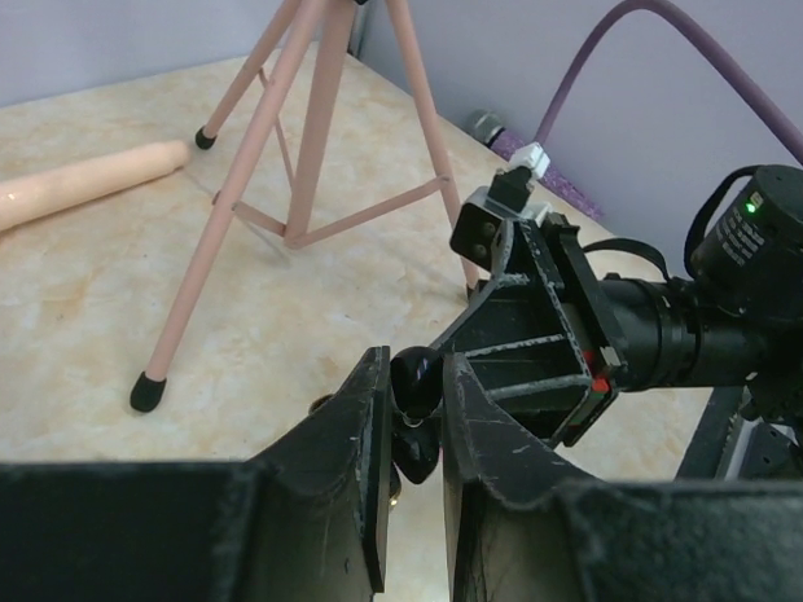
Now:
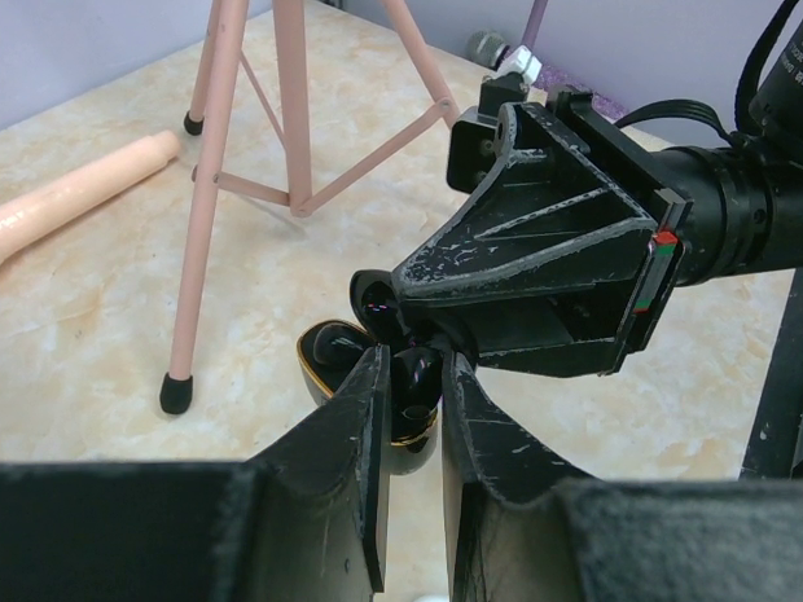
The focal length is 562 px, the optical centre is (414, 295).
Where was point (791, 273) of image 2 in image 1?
[713, 387]
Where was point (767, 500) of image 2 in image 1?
on the gripper
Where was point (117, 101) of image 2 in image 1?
[133, 100]
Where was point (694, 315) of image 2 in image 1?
[626, 406]
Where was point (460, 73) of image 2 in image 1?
[455, 142]
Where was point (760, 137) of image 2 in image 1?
[696, 283]
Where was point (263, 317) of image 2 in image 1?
[239, 335]
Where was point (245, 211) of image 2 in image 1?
[239, 232]
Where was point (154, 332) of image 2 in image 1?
[134, 329]
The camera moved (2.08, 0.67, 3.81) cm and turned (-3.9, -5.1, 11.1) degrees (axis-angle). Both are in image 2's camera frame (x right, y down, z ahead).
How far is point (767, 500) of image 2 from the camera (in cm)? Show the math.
Same point in image 1: it moves with the camera, so can't triangulate
Estimated depth ≈ 3.3 cm
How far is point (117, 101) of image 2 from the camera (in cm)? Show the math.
Same point in image 1: (133, 100)
Lens distortion: small
Without the rotation = (133, 100) rotated by (3.9, 5.1, -11.1) degrees = (153, 118)
Shift in x = 153 - 117 = 36 px
Pixels from centre = 153 - 414 = -261 px
Depth = (focal length * move right - pixels from centre * move ahead) / shift = (562 * 2.08 - (-261) * 3.81) / 36 = (1168.96 - (-994.41)) / 36 = 2163.37 / 36 = 60.1 cm
